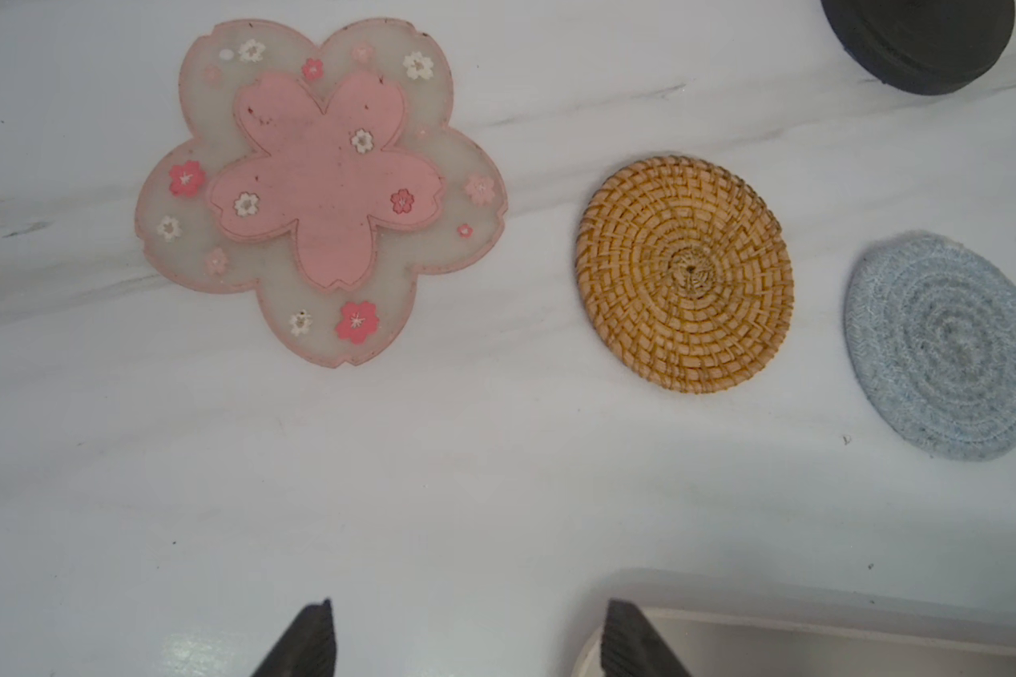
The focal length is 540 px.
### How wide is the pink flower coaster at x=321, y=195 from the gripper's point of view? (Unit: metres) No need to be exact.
0.15

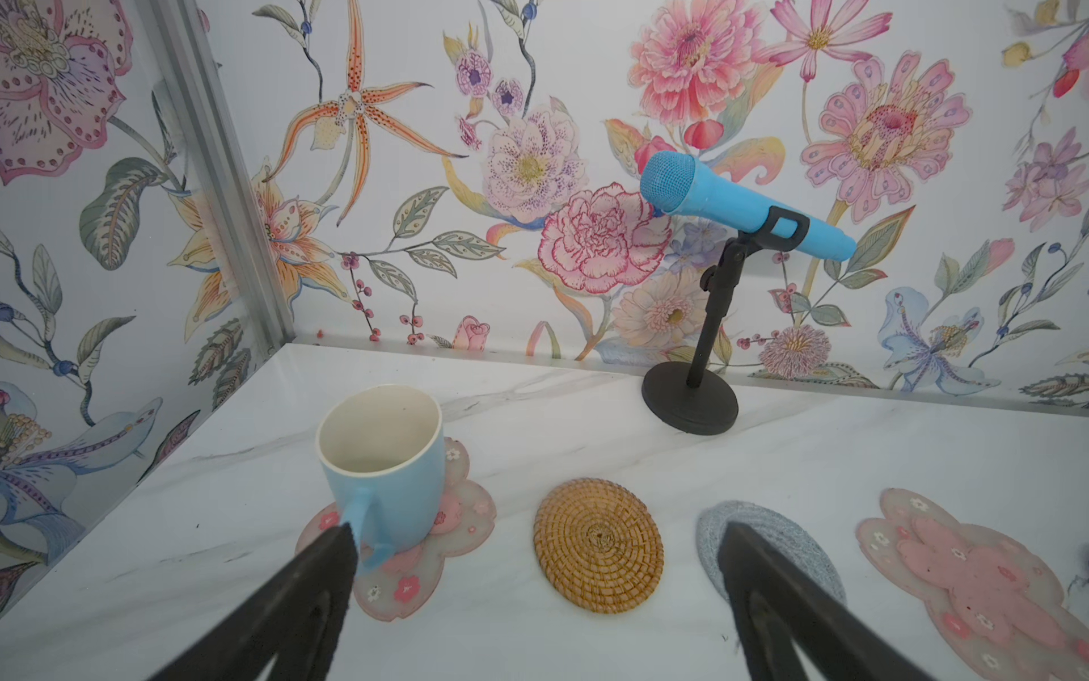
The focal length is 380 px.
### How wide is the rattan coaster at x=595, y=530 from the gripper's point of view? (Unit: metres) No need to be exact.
0.10

